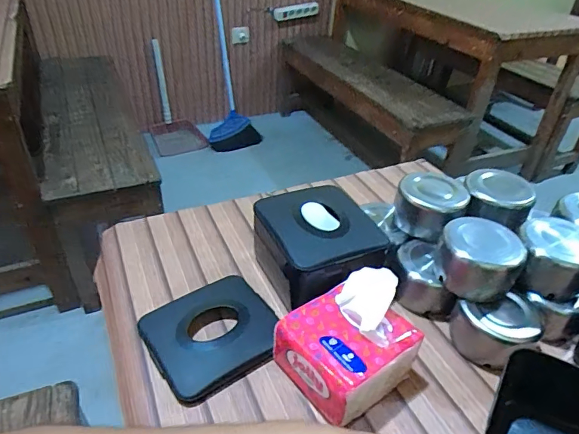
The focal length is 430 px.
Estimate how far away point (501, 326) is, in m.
0.419
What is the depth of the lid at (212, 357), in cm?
44.8
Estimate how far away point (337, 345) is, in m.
0.354
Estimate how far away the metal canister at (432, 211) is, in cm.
52.4
